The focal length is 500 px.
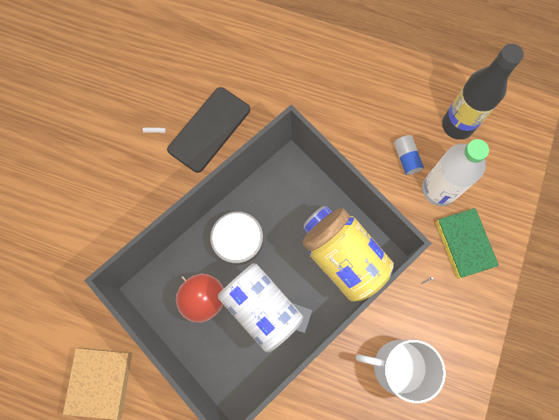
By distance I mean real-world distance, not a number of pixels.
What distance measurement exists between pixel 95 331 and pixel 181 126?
0.376 metres

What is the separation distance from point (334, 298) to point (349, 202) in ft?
0.542

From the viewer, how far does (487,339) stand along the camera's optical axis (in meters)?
0.798

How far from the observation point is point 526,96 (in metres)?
0.903

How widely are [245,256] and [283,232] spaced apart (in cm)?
8.3

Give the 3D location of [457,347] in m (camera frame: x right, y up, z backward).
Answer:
(0.286, -0.222, -0.796)

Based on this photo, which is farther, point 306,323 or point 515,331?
point 515,331

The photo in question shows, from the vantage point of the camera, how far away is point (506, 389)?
1474 mm

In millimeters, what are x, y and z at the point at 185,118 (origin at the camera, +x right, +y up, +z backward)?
(-168, 164, -909)

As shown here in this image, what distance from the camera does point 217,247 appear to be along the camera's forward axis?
2.657ft

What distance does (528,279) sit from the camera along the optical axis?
5.095 feet

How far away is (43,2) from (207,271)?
2.020ft

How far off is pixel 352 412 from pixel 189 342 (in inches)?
11.01

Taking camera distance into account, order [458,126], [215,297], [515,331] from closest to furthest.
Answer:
1. [215,297]
2. [458,126]
3. [515,331]

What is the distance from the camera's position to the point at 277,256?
0.839 m

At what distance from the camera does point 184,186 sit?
87.7cm

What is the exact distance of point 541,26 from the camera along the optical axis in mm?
1777

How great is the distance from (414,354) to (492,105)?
0.407 meters

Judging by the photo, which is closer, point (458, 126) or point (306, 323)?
point (306, 323)

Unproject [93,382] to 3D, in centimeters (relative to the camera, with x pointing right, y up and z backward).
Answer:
(-28.4, -26.3, -77.9)

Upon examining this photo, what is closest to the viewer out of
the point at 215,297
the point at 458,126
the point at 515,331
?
the point at 215,297

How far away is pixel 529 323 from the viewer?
4.985 feet
